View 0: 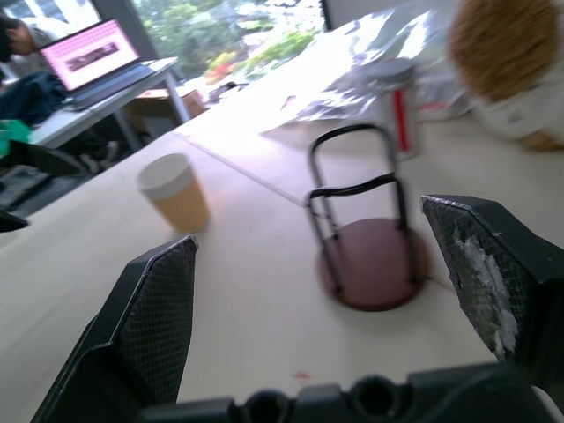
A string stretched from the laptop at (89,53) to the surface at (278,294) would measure 62.1in.
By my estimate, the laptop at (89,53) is 57.2in from the camera.
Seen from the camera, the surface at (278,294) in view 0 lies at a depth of 12.4in.
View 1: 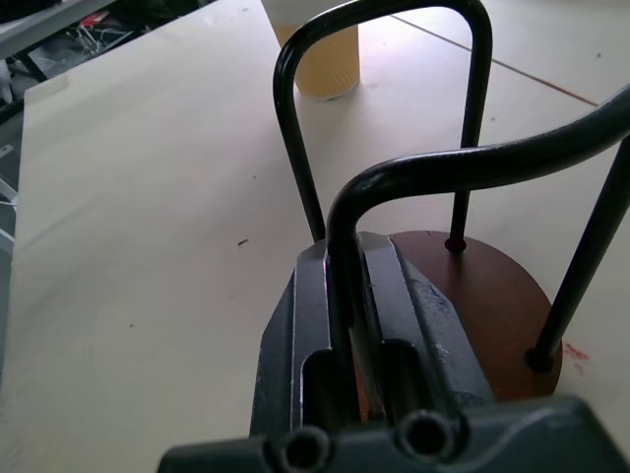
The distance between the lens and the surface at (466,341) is 2.5in.
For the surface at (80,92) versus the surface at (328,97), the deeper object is the surface at (80,92).
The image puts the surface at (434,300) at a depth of 2.7in.
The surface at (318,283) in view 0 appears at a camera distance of 12.3in.
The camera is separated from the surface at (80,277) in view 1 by 9.5in.
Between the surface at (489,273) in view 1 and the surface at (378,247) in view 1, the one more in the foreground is the surface at (378,247) in view 1.
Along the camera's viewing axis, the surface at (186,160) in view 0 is 16.0in out.
